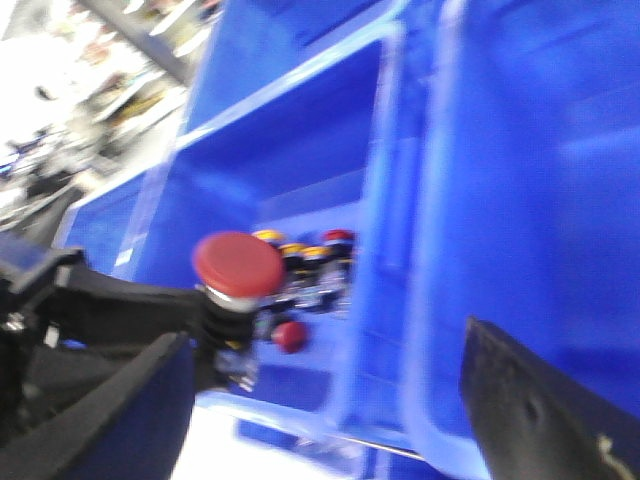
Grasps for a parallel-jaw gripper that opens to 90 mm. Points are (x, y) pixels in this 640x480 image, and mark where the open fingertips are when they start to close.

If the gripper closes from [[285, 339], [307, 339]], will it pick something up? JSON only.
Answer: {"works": true}

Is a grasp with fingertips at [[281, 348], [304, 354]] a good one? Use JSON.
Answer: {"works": true}

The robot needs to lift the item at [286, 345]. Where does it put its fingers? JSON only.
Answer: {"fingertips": [[294, 362], [298, 318]]}

